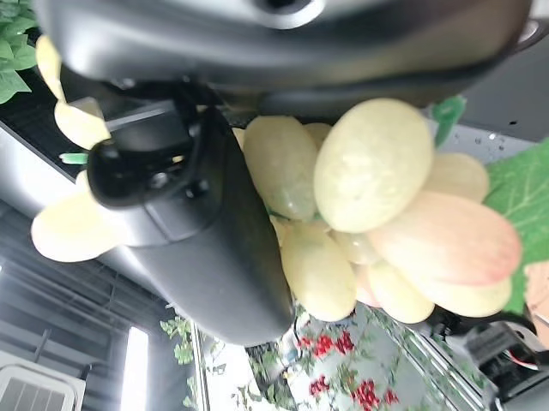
* **sensor-to-spot at pixel column 304, row 122 distance:** 7.8 centimetres
* **the spot at pixel column 357, row 53 range from camera:** 4.9 centimetres
* **the spot at pixel column 177, row 293 z distance from camera:** 7.2 centimetres
* **true distance the spot at pixel column 177, row 293 to the spot at pixel column 69, row 230:** 3.7 centimetres
* **viewer distance to the spot at pixel column 69, row 230:** 7.5 centimetres
* **camera-to-spot at pixel column 400, row 247 distance:** 7.3 centimetres
